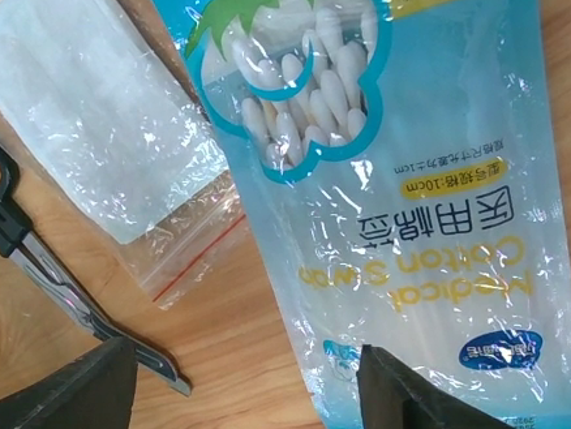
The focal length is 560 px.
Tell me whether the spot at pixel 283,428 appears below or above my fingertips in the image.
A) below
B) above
A
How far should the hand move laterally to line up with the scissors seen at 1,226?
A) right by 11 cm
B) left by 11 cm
B
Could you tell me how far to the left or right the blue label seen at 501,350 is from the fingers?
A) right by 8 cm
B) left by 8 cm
A
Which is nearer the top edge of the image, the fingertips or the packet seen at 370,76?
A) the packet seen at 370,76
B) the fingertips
A
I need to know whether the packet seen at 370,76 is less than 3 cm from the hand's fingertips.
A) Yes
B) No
B
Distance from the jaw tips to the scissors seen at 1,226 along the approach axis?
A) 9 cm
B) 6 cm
A
